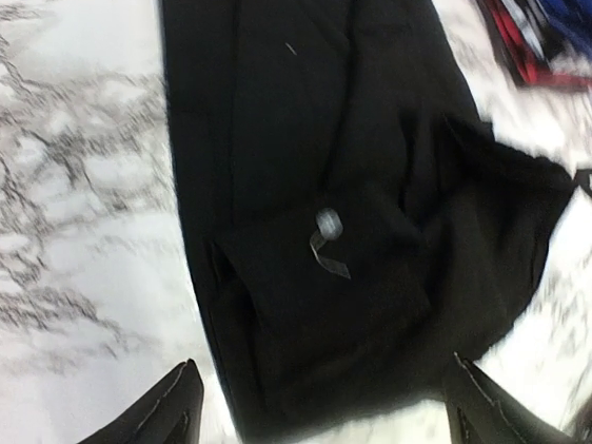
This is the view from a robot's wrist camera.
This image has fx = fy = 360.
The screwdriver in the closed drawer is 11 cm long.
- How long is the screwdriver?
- The screwdriver is 11 cm long.
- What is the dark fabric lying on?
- The dark fabric is on a white marbled surface.
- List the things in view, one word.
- fabric
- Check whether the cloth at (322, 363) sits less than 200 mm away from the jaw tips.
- yes
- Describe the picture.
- Dark fabric lies partly folded on a white surface with grey marbling, with a red, black and blue item at the top right and gripper fingers at the bottom.
